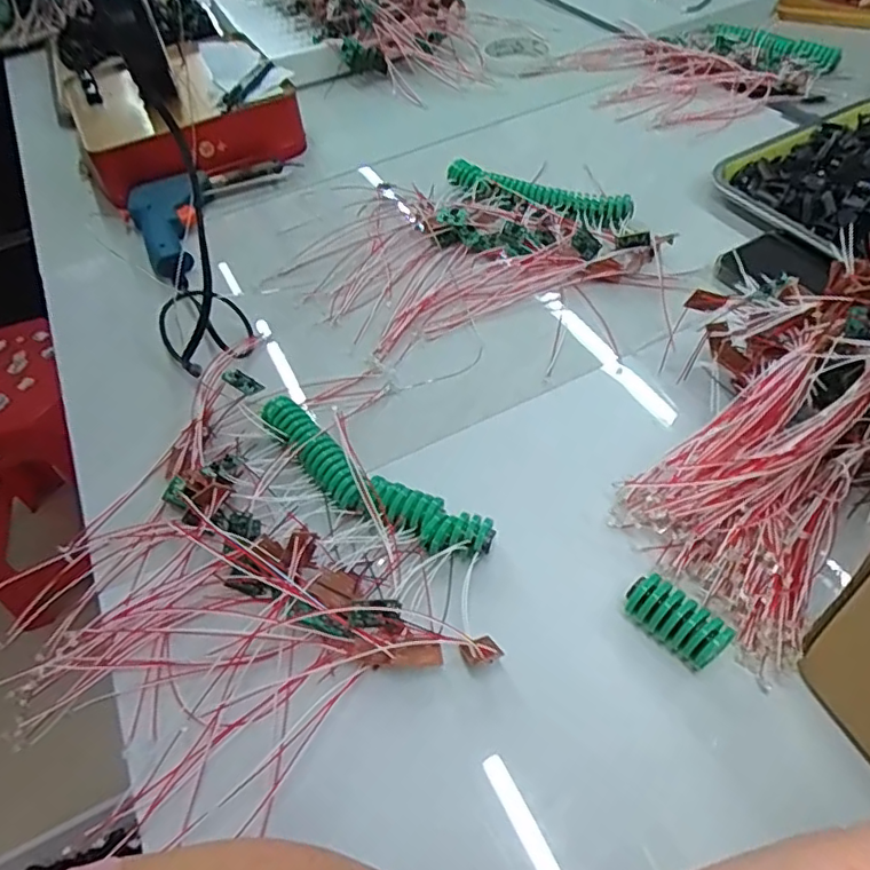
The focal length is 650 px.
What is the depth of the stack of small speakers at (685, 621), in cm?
35.9
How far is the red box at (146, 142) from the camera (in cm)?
74.5
